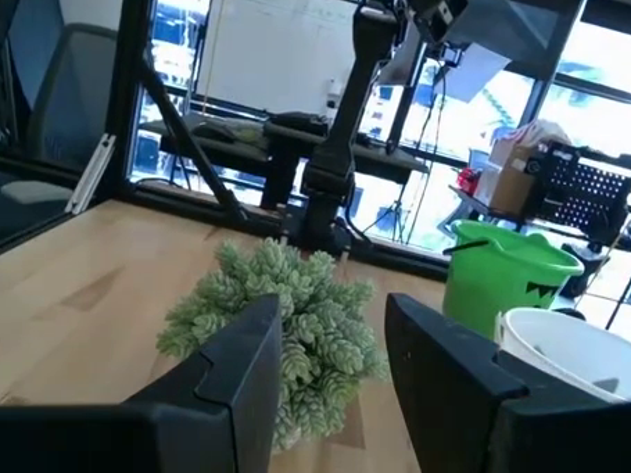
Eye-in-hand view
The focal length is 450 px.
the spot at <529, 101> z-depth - 370.9 cm
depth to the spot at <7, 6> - 70.8 cm
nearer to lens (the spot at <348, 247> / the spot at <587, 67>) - The spot at <348, 247>
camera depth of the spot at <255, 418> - 7.1 cm
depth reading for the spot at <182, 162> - 79.1 cm
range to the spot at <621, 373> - 40.7 cm
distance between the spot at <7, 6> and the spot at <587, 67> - 417.3 cm
